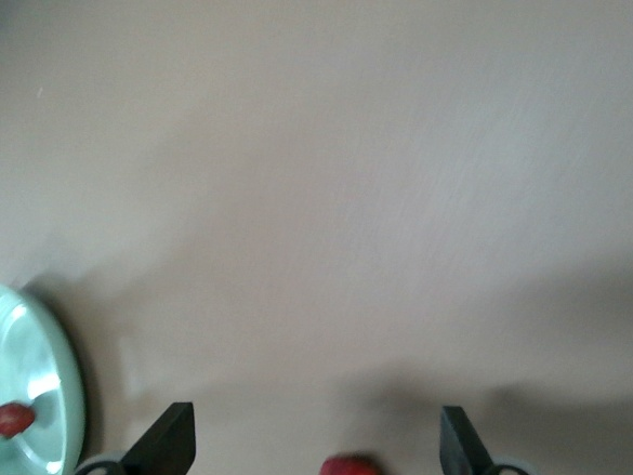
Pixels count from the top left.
[request] The small red strawberry at <17, 416> should sit in the middle of the final image. Adding canvas is not allowed, only trimming: which side, right or left?
[reply] right
[request] Of two statements, 'the small red strawberry at <17, 416> is left of the centre' and 'the small red strawberry at <17, 416> is right of the centre', which is false, the first or the second?
[reply] the second
